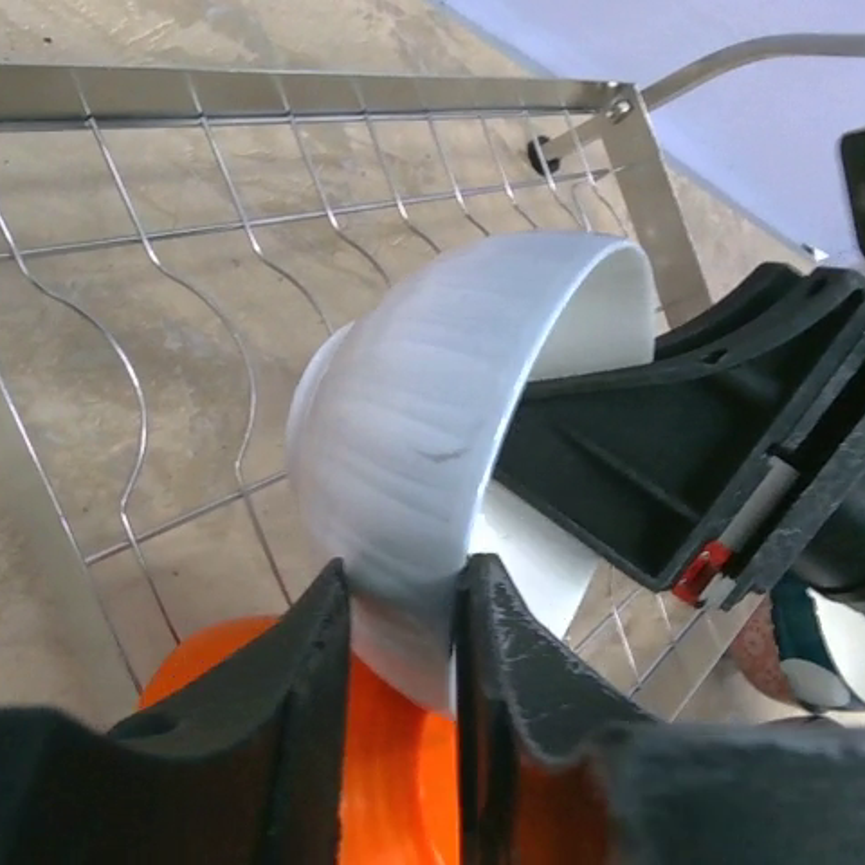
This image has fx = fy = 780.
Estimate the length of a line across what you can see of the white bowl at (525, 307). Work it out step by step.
Real span ≈ 9.4 cm
Edges: (391, 684), (510, 235)
Apparent span = √((510 - 391)² + (684 - 235)²) = 465 px
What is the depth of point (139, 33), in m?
0.296
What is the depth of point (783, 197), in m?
0.733
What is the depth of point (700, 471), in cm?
21.7
